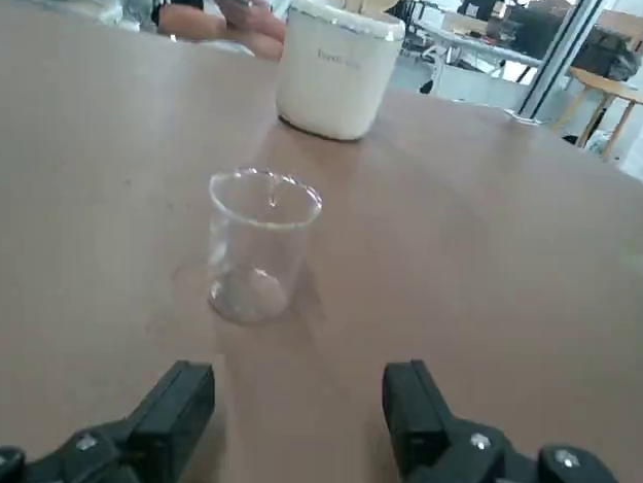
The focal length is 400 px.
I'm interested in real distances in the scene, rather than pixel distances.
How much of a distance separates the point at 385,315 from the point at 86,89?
1.321ft

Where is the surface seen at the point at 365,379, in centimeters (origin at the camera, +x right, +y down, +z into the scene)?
(2.4, 7.6, 21.7)

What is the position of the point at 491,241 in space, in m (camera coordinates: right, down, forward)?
(0.163, 0.000, 0.379)

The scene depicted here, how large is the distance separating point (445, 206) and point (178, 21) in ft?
3.369

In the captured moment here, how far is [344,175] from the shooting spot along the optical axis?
0.415 meters

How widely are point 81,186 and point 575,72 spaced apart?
2.700 metres

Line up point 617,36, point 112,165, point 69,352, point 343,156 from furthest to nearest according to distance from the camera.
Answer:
point 617,36
point 343,156
point 112,165
point 69,352

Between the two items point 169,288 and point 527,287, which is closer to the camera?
point 169,288

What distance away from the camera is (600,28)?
2.380 m

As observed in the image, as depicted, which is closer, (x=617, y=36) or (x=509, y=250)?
(x=509, y=250)

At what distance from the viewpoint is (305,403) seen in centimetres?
19.7

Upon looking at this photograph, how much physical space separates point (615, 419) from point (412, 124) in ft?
1.587

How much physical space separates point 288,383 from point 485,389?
11.7cm

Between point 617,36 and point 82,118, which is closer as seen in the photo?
point 82,118

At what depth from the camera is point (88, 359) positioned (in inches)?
7.38

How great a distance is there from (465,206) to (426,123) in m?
0.269

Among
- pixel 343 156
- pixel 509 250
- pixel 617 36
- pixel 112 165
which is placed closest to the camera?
pixel 112 165

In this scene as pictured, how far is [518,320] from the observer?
0.291 metres

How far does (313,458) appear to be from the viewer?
0.578 feet

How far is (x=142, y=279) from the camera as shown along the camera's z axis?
0.773 feet

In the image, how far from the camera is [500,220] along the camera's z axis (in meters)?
0.421

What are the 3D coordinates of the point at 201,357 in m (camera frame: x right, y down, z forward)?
(-0.061, 0.059, 0.203)

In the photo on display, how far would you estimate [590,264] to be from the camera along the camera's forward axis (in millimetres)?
393
